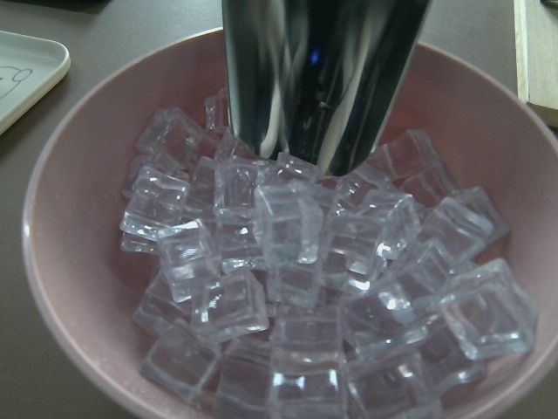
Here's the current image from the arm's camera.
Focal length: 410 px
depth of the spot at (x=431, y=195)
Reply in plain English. The camera sees the spot at (x=431, y=195) at a depth of 20.8 cm.
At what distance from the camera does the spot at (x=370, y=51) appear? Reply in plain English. The photo places the spot at (x=370, y=51) at a depth of 14.1 cm.
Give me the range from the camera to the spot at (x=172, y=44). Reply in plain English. The spot at (x=172, y=44) has a depth from the camera of 21.3 cm.
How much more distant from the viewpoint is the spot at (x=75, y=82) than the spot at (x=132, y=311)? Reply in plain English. The range offset of the spot at (x=75, y=82) beyond the spot at (x=132, y=311) is 14.9 cm.
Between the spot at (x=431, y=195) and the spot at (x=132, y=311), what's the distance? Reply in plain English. The distance separating the spot at (x=431, y=195) and the spot at (x=132, y=311) is roughly 16.1 cm.
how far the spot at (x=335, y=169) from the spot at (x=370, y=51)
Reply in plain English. The distance from the spot at (x=335, y=169) to the spot at (x=370, y=51) is 5.8 cm.
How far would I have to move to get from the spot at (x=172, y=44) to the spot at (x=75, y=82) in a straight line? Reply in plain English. The direct distance between the spot at (x=172, y=44) and the spot at (x=75, y=82) works out to 18.3 cm.
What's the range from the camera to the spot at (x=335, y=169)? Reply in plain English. From the viewpoint of this photo, the spot at (x=335, y=169) is 18.6 cm away.
